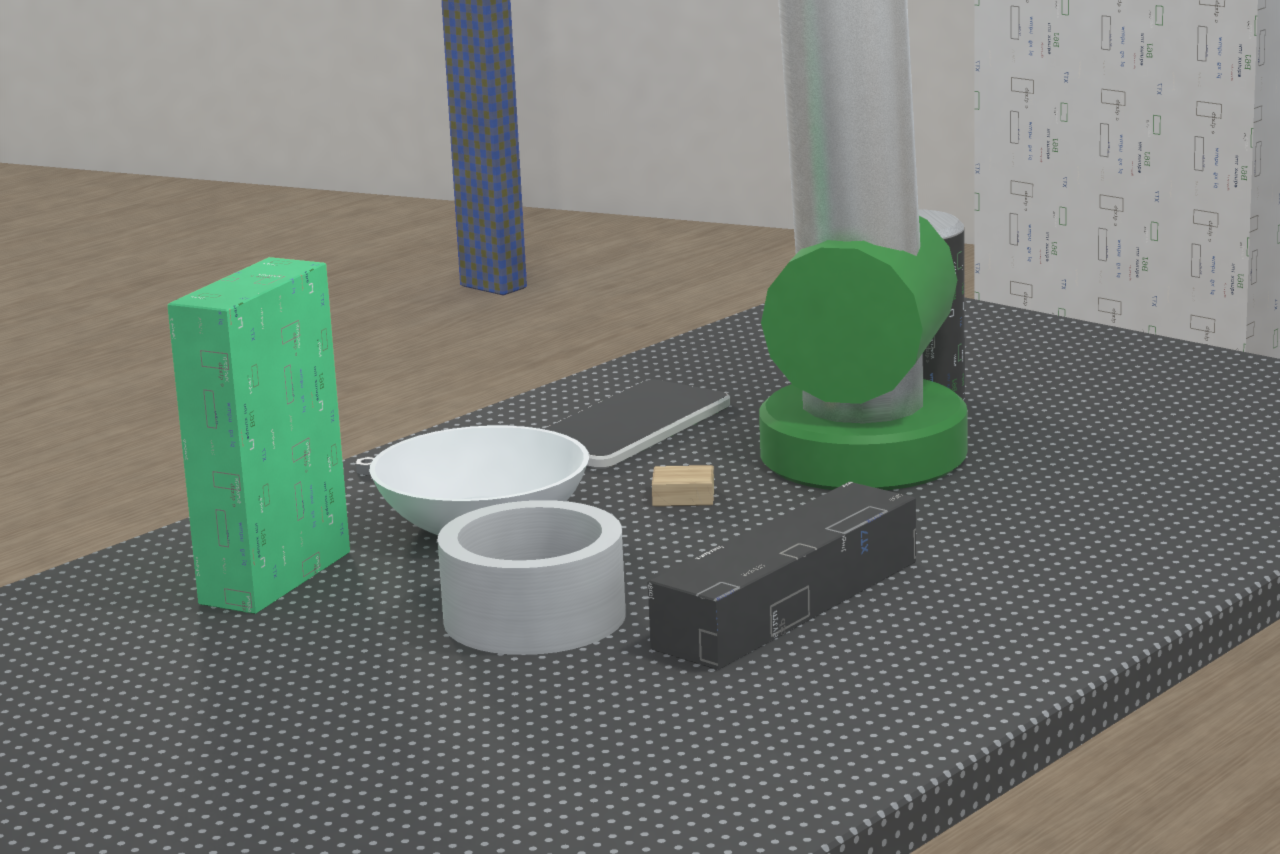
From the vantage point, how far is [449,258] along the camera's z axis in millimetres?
5048

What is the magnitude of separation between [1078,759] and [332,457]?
1654 millimetres

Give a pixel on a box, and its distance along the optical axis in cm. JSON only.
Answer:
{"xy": [259, 432], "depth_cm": 141.0}

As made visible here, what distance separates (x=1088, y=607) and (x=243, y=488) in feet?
1.473

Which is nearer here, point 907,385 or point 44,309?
point 907,385

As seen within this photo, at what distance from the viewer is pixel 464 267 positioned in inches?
190.47

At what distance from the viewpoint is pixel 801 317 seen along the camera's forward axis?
1.546 m

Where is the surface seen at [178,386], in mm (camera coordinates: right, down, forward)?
(-244, -21, 1400)

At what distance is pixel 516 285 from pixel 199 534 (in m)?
3.397

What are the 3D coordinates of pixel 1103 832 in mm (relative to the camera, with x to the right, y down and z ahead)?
(488, 427, 2790)

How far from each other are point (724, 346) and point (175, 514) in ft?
6.874

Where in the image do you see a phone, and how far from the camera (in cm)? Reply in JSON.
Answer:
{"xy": [639, 419], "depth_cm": 167.9}

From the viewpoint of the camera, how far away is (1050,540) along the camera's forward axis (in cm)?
148.0

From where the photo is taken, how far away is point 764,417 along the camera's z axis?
5.245 ft

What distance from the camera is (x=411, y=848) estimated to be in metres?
1.169

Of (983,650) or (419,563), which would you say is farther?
(419,563)

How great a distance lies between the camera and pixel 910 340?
153.1 cm

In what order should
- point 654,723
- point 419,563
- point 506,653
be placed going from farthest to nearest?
1. point 419,563
2. point 506,653
3. point 654,723

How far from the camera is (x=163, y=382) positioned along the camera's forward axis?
439.0cm
